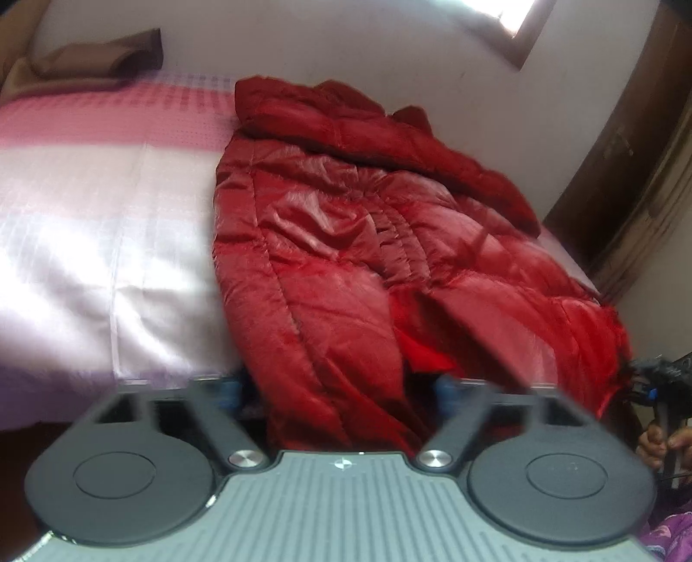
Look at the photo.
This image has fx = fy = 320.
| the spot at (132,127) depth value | 27.0 centimeters. |
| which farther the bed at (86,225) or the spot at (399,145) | The spot at (399,145). |
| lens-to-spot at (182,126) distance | 31.1 centimeters. |
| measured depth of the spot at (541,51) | 57.1 centimeters. |
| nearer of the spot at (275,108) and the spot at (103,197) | The spot at (103,197). |
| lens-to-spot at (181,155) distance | 26.0 centimeters. |
